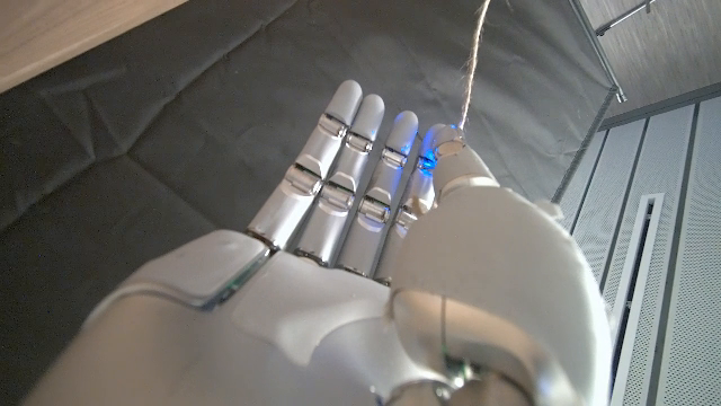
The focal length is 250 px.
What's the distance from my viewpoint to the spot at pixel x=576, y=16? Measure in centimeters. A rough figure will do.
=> ~86cm
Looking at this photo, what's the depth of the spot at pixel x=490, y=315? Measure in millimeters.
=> ~47mm
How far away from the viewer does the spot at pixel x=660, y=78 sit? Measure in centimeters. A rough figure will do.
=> ~156cm
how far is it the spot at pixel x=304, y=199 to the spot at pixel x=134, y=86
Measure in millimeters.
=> ~411mm
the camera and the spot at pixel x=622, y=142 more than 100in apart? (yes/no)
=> no
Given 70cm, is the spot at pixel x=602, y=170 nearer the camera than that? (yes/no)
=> no
